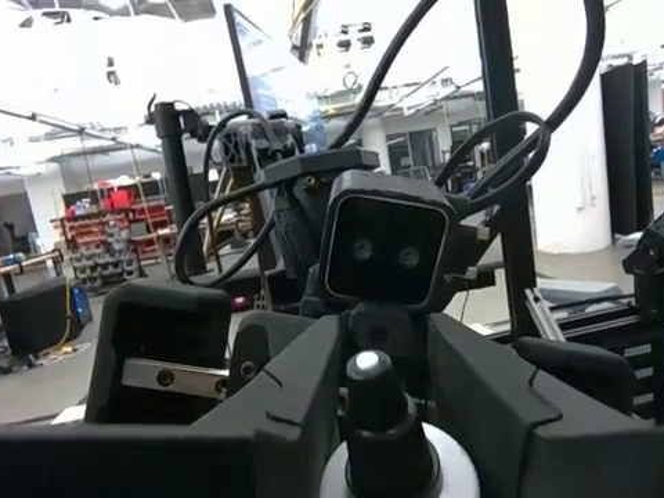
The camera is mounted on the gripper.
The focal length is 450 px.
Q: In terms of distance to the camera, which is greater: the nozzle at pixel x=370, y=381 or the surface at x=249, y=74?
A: The surface at x=249, y=74.
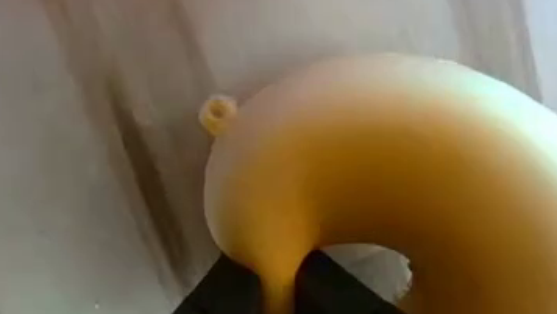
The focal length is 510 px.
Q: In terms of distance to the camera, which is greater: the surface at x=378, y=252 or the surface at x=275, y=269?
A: The surface at x=378, y=252.
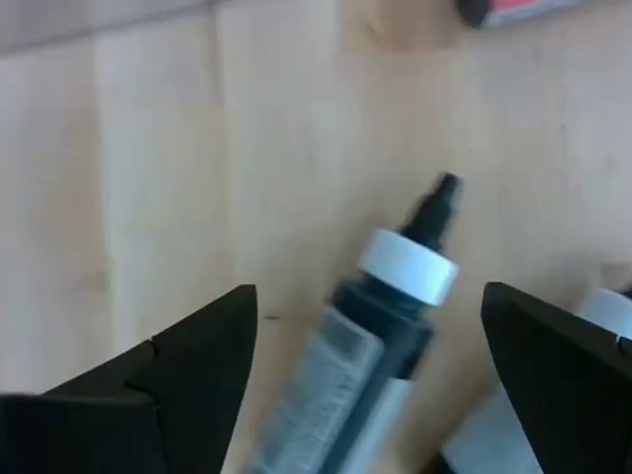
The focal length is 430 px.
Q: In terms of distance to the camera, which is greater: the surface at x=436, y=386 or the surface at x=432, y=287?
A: The surface at x=436, y=386.
